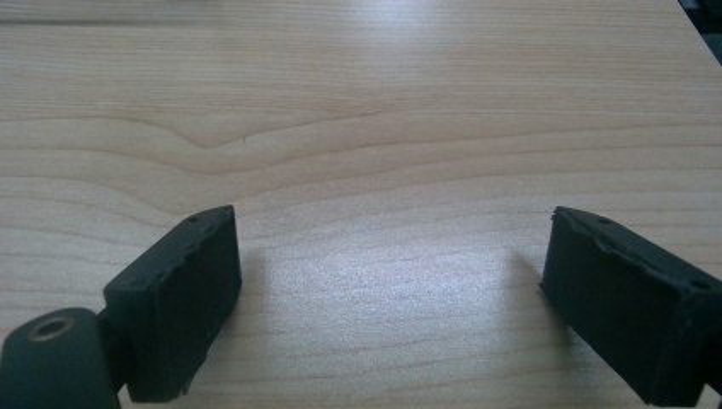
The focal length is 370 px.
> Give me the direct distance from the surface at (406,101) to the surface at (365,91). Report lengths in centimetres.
1.5 cm.
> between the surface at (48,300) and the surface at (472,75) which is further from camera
The surface at (472,75).
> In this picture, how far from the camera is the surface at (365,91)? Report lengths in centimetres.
13.4 cm.
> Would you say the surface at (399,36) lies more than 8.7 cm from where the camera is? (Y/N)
Y.
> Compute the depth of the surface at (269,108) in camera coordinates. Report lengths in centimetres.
13.0 cm.
